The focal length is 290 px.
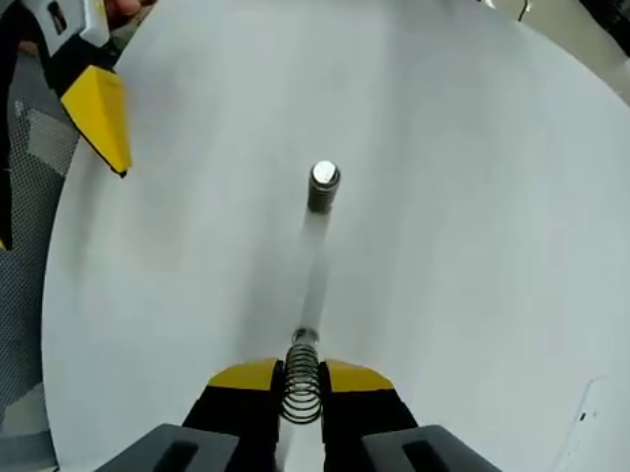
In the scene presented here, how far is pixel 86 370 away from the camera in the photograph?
165 mm

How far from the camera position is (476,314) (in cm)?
18.2

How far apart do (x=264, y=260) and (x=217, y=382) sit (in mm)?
107

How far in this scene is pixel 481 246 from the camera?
0.623 feet

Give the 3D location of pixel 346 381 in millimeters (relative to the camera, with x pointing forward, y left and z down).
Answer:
(89, -11, 49)

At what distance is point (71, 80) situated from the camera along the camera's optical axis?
0.071 meters

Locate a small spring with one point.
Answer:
(301, 389)

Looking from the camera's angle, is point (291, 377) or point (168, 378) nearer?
point (291, 377)

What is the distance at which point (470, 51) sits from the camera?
220 mm

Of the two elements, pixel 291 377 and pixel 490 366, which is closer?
pixel 291 377

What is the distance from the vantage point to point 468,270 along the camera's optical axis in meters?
0.187

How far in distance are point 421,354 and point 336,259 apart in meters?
0.090

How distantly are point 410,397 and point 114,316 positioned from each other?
0.741 ft

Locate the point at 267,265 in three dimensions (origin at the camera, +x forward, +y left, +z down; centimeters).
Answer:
(18.4, 3.1, 1.9)

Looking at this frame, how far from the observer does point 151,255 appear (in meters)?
0.182

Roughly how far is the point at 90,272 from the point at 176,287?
84 mm

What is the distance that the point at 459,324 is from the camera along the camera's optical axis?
0.594ft
